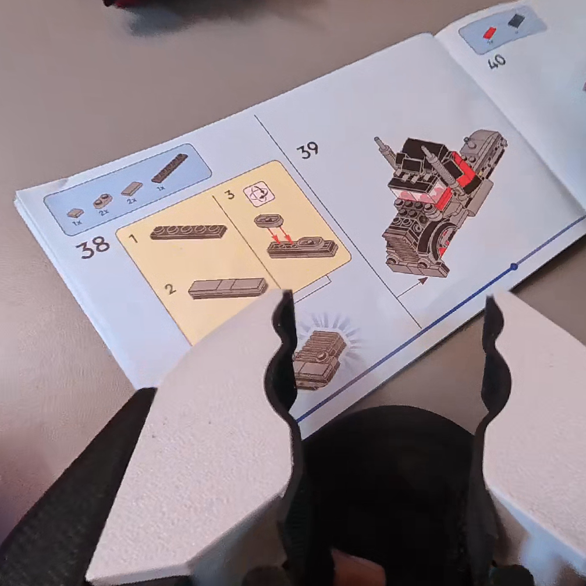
The spot at pixel (554,449) closer than 30 mm to the lens? Return a boolean.
False

Say whether the spot at pixel (203,294) sits closer to the lens than the spot at pixel (313,451) does. Return a boolean.
False

Depth estimate for the spot at pixel (238,353), please.
103 mm

Given 370 mm, is the spot at pixel (102,265) nearer the camera than that? Return a boolean.
True

Measure how far the spot at pixel (102,265) and the spot at pixel (222,561) are from each other.
137 mm

If I'm looking through this camera, how far away is the spot at pixel (306,284)?
182 mm

